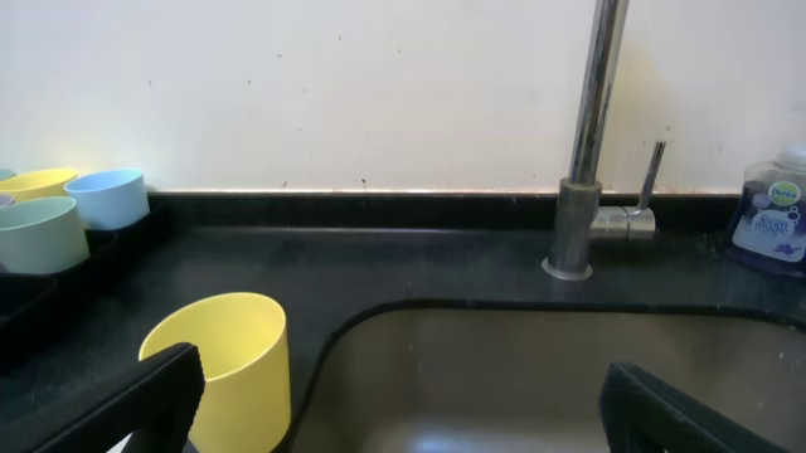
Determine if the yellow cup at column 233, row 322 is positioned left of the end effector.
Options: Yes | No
Yes

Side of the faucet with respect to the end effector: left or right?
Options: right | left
right

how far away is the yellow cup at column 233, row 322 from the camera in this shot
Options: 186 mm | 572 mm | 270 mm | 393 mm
270 mm

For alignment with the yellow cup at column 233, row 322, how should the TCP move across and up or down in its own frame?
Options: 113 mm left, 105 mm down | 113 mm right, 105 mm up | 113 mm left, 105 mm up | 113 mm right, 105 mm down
113 mm left, 105 mm down

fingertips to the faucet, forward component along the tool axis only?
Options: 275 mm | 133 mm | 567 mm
275 mm

